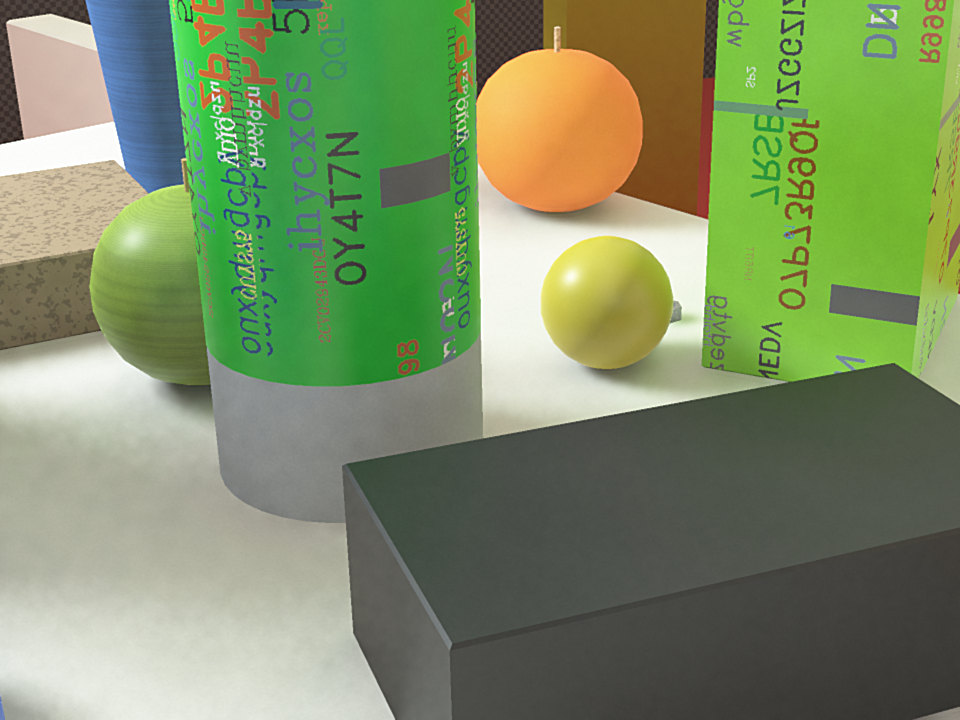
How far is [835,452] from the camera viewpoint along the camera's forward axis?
0.312 m

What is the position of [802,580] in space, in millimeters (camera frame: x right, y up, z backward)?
(62, -42, -272)

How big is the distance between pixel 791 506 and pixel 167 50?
15.04 inches

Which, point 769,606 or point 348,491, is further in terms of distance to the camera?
point 348,491

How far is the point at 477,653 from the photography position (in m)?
0.252

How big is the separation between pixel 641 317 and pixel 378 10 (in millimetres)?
151

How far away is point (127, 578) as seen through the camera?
0.355m

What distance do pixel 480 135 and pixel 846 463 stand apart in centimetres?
31.7

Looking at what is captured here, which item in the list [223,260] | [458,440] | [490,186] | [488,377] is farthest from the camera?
[490,186]

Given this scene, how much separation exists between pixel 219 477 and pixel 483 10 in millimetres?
3491

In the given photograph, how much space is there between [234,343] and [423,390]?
0.165ft

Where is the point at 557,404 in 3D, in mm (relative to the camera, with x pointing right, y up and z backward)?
(24, -14, -440)

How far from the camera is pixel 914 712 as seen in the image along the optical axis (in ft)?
0.976

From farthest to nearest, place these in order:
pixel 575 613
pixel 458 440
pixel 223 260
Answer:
pixel 458 440 > pixel 223 260 > pixel 575 613

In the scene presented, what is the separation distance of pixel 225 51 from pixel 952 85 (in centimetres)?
21.1

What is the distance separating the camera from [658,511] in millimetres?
290

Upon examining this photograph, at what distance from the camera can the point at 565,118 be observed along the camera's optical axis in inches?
22.46

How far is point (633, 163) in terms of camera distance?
598mm

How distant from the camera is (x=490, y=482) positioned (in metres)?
0.303

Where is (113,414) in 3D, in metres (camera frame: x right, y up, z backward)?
(-0.113, -0.017, -0.440)

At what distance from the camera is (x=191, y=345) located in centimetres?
42.8

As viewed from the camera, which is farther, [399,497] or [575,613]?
[399,497]
